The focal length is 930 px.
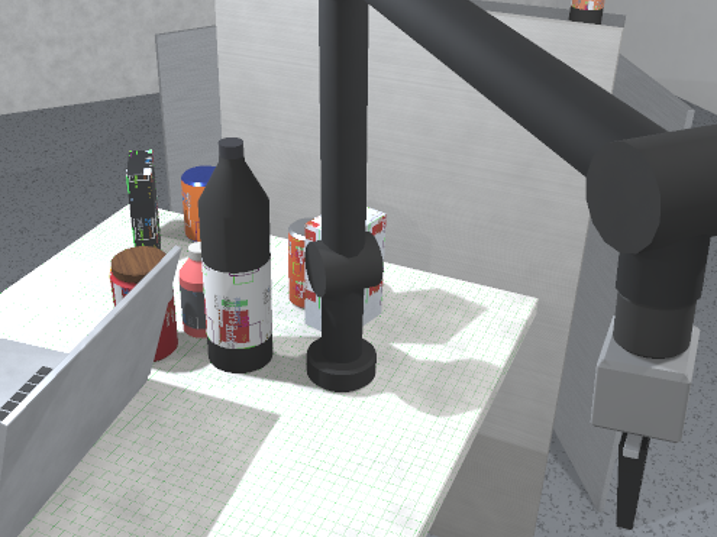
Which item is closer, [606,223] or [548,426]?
[606,223]

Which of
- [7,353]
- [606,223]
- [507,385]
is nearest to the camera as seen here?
[606,223]

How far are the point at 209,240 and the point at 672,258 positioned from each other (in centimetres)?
67.0

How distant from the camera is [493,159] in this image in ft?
5.597

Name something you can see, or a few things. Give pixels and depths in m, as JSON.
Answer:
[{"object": "box", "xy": [142, 199], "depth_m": 1.386}, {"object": "laptop", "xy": [36, 442], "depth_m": 0.900}, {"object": "bottle", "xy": [236, 264], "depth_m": 1.141}]

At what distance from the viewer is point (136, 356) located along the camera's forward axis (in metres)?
1.110

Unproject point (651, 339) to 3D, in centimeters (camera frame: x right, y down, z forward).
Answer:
(18.8, 4.6, 60.9)

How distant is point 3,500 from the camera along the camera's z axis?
88.1 centimetres

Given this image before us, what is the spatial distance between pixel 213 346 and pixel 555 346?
0.846 m

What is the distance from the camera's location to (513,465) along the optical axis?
2021mm

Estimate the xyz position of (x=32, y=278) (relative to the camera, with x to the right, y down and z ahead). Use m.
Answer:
(-0.502, 0.016, 1.416)

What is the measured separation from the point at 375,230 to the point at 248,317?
21.7 centimetres

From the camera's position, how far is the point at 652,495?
92.87 inches

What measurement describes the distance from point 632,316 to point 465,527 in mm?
1657

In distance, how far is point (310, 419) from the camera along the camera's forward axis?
3.781ft

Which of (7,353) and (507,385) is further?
(507,385)

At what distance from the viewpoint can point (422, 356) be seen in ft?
4.173

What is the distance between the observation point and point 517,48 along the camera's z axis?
2.296 ft
